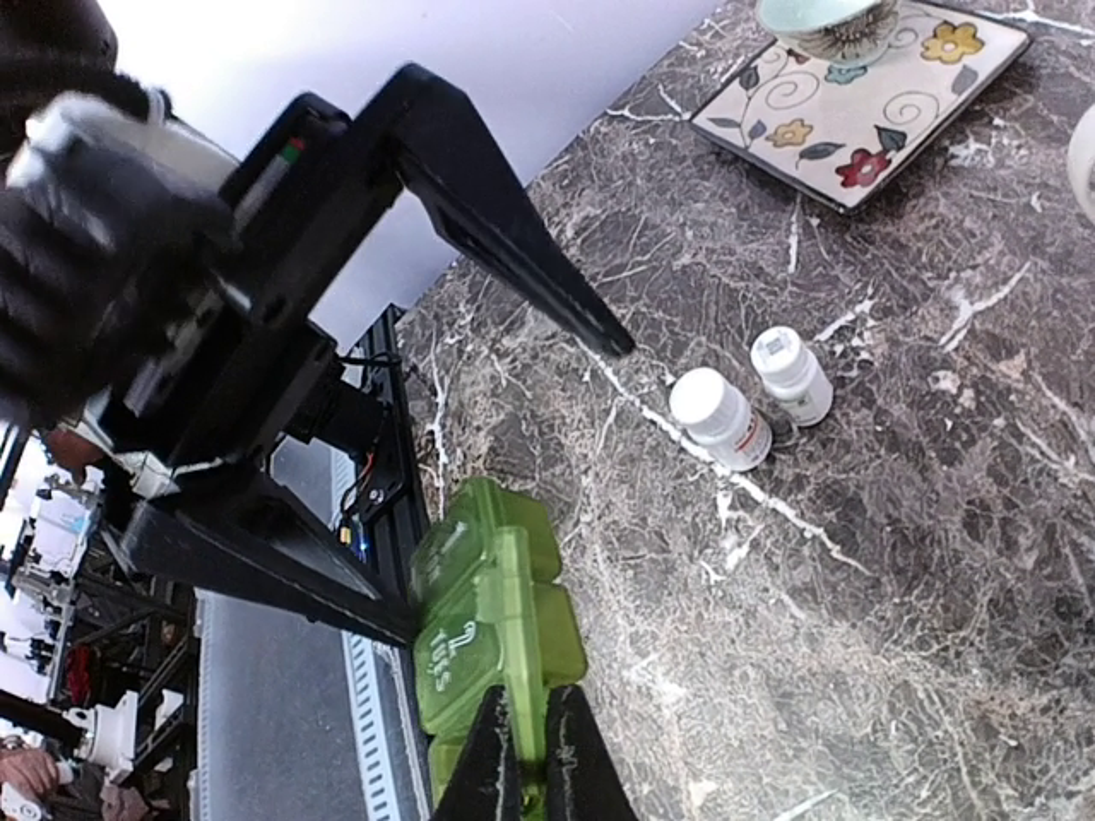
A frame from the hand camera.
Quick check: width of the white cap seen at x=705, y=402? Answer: 3.3 cm
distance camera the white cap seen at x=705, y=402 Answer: 25.7 cm
